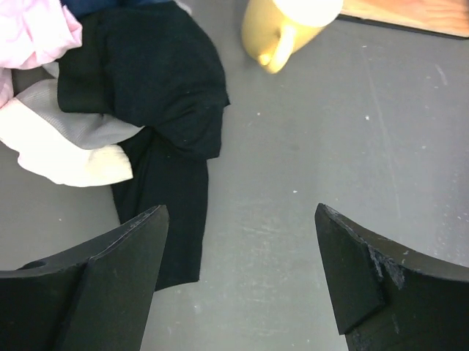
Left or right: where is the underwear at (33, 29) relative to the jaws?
Left.
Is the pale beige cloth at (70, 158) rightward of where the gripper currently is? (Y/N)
N
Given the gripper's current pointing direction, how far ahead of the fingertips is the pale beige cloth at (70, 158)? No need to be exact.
0.08 meters or so.
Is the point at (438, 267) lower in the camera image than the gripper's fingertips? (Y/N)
Y.
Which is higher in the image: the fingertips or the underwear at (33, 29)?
The underwear at (33, 29) is higher in the image.
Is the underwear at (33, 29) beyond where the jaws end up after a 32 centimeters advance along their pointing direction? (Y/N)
N
